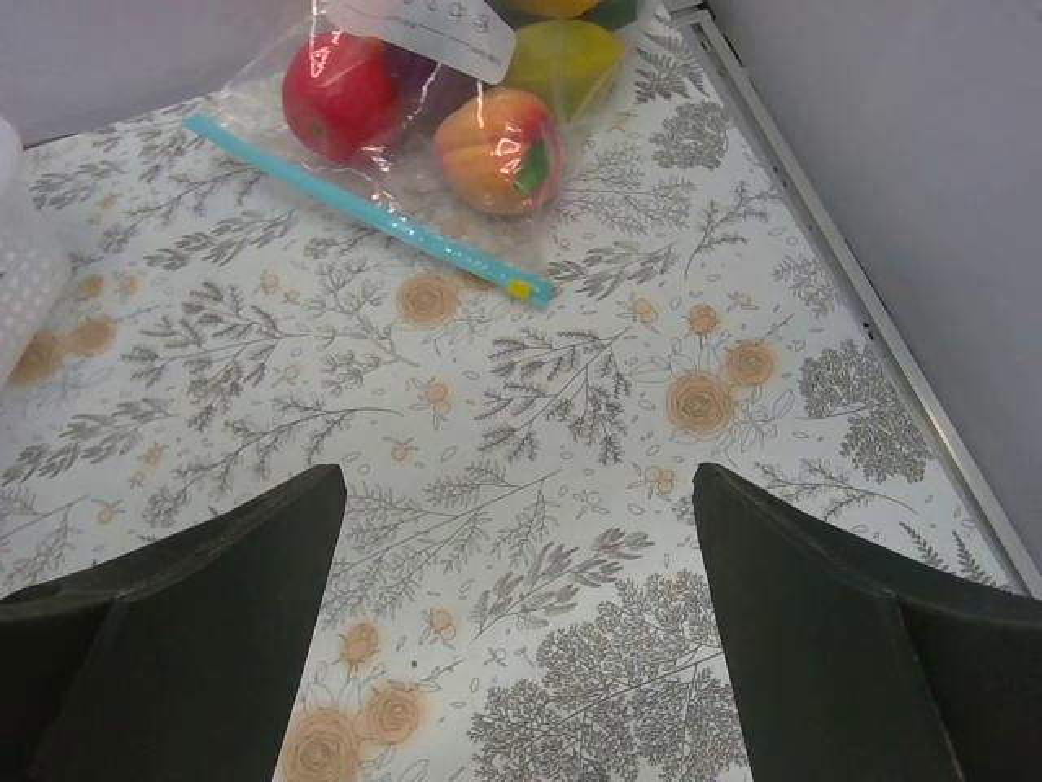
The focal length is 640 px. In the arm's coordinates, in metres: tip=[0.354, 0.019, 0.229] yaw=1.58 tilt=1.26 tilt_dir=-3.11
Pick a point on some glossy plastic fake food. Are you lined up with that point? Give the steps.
Glossy plastic fake food: pixel (337, 90)
Where the gripper would land if lowered vertically: (546, 582)
Gap right in the image: about -0.120 m
Gap up in the image: about 0.279 m
Image right, in the arm's axes = (cos(yaw), sin(yaw)) = (cos(1.58), sin(1.58)) = (-0.009, 1.000)
Image up, in the arm's axes = (-sin(yaw), cos(yaw)) = (-1.000, -0.009)
Move = gap right * image right + gap up * image up = -0.120 * (-0.009, 1.000) + 0.279 * (-1.000, -0.009) = (-0.278, -0.123) m
Goal = tip + move = (0.354, 0.019) + (-0.278, -0.123) = (0.076, -0.104) m
Distance to move = sqrt((-0.278)^2 + (-0.123)^2) = 0.304 m
Lined up (within 0.02 m)? 0.304 >= 0.02, so no
